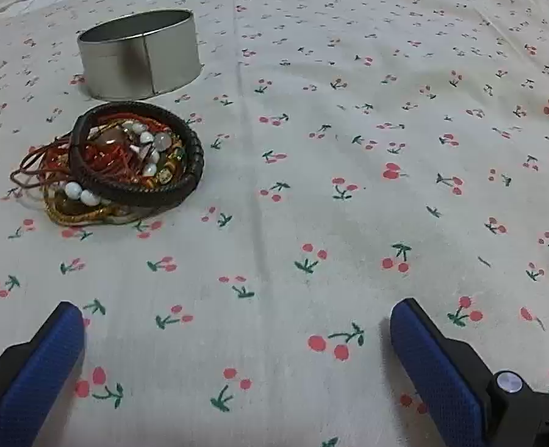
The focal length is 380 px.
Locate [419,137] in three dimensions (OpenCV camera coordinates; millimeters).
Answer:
(57, -33, 136)

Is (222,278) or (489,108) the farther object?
(489,108)

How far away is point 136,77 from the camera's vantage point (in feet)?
0.525

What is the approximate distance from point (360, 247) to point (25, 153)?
0.449 ft

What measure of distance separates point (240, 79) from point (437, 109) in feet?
0.307

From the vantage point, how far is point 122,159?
11.4 cm

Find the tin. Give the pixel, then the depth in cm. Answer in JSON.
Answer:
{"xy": [139, 55], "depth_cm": 15.4}

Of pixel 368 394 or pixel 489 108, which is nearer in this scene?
pixel 368 394

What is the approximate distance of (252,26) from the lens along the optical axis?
0.228 m

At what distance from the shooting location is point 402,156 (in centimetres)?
12.6

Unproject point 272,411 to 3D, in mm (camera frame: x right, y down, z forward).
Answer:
(0, 37, 68)

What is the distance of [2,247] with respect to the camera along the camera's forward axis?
0.094m

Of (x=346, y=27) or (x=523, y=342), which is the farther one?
(x=346, y=27)

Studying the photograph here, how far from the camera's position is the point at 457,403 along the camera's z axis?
0.181ft

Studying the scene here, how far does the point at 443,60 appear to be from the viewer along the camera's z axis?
18.4 centimetres

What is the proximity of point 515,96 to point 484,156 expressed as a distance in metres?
0.072

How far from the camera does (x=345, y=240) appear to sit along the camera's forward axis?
0.326 feet

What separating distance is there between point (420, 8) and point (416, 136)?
200 mm
